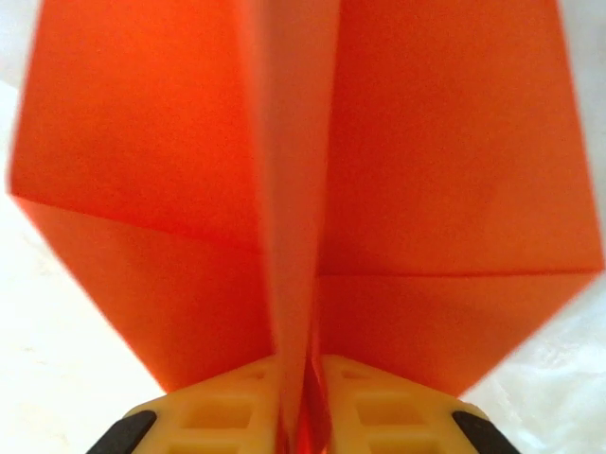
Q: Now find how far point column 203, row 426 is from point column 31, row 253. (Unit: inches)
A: 2.6 in
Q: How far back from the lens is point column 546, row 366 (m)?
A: 0.095 m
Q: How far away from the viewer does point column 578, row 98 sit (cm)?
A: 7.5 cm
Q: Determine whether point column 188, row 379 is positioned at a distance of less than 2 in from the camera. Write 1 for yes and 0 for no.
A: 0
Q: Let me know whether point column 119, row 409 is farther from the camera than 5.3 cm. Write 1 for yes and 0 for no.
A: 1
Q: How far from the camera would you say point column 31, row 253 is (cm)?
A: 9.3 cm
